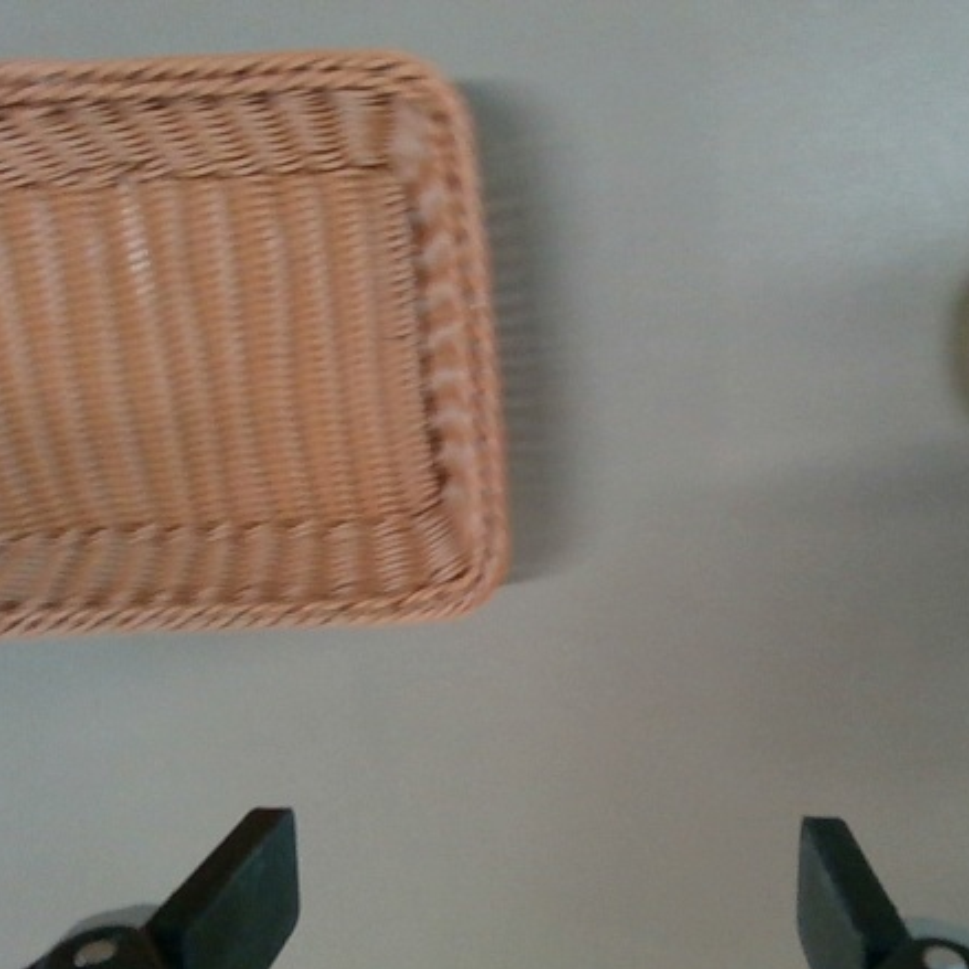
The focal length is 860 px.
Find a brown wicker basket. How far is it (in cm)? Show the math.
Position in the image: (466, 418)
Edges: (180, 57), (201, 629)
Size in pixels = √((201 - 180)² + (629 - 57)²) = 572 px
Actual size ≈ 25.0 cm
Depth = focal length · actual size / size in pixels = 860 · 25.0 / 572 = 37.6 cm
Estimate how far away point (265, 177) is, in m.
0.403
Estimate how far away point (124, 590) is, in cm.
42.7
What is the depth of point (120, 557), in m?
0.444
